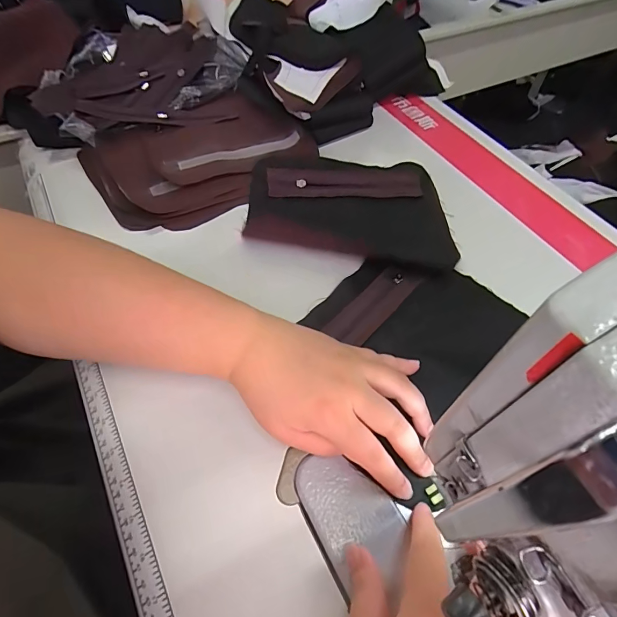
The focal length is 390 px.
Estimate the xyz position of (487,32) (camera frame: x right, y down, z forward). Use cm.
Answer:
(34.7, -53.5, 75.8)

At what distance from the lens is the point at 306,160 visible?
446 millimetres

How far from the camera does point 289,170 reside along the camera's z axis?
437 mm

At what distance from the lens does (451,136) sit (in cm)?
52.8

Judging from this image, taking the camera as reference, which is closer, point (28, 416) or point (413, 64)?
point (28, 416)

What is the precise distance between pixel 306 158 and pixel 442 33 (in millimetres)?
456

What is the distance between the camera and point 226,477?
0.28 m

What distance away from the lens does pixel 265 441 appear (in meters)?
0.29

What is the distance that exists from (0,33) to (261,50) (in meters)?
0.35

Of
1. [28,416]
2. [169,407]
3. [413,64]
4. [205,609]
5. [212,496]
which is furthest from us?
[413,64]

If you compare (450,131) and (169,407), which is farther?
(450,131)

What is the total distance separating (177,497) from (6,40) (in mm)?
631

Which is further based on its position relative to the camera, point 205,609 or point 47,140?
point 47,140

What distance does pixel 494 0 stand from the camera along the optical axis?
105.8 centimetres

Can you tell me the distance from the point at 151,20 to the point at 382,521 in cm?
69.4

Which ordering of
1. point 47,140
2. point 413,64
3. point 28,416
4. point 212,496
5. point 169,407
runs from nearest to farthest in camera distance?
point 212,496
point 169,407
point 28,416
point 47,140
point 413,64

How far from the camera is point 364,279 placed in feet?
1.21

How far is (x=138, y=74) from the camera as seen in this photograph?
48.1 centimetres

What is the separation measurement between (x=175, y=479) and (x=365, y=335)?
0.18 metres

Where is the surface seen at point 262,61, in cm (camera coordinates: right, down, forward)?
(-5.8, -31.4, 49.6)

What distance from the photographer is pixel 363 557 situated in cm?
23.0

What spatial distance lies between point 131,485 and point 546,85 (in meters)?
2.32

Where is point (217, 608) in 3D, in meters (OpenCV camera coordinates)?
(-0.055, 0.182, 0.237)
